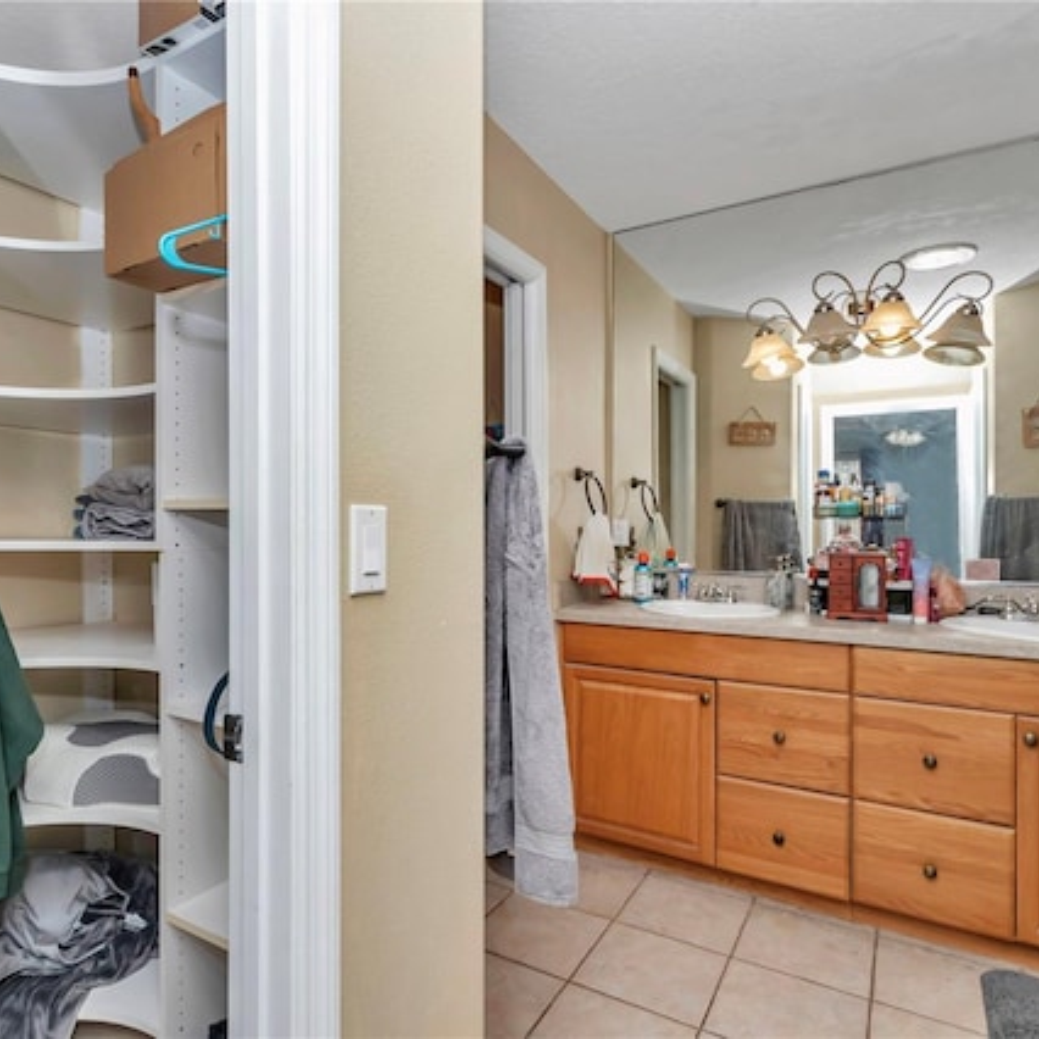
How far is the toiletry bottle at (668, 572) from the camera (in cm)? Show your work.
Endpoints: (669, 548), (669, 599)
Actual size ≈ 20.1 cm
Size in pixels = 599 − 548 = 51 px
Focal length ≈ 720 px
Distance from the camera = focal length × actual size / size in pixels = 720 × 20.1 / 51 = 283.8 cm
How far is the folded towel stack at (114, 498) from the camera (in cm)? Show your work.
Endpoints: (74, 504), (155, 504)
Actual size ≈ 20.7 cm
Size in pixels = 155 − 74 = 81 px
Distance from the camera = focal length × actual size / size in pixels = 720 × 20.7 / 81 = 184.0 cm
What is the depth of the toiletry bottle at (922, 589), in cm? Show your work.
Endpoints: (922, 556), (922, 623)
Actual size ≈ 21.4 cm
Size in pixels = 623 − 556 = 67 px
Distance from the camera = focal length × actual size / size in pixels = 720 × 21.4 / 67 = 230.0 cm
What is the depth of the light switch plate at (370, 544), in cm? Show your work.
Endpoints: (367, 504), (367, 595)
Actual size ≈ 11.9 cm
Size in pixels = 595 − 504 = 91 px
Distance from the camera = focal length × actual size / size in pixels = 720 × 11.9 / 91 = 94.2 cm
